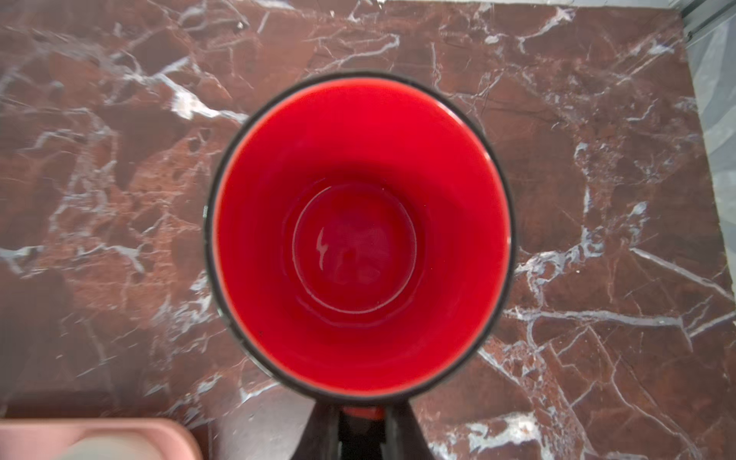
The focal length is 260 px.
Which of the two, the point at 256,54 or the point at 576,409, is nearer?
the point at 576,409

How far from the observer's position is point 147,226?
197 millimetres

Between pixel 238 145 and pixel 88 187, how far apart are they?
21.8 cm

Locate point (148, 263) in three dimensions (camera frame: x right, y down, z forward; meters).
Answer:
(-0.156, 0.022, 0.193)

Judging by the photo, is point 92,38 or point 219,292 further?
point 92,38

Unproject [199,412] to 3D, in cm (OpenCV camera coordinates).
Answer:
(-10.9, 11.7, 17.9)

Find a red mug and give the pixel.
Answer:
(360, 239)

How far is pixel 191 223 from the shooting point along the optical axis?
19.8 centimetres

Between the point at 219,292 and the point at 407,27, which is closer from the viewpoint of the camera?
the point at 219,292

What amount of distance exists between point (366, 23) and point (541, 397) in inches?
12.25

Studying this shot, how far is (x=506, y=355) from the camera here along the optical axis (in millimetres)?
189

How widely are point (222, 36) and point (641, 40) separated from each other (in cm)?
36.8

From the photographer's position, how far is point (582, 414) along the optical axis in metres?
0.184

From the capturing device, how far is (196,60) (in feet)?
0.715

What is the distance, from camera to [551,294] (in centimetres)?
19.6

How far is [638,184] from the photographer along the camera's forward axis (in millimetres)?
211

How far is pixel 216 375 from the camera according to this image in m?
0.182

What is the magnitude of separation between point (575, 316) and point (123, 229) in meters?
0.347
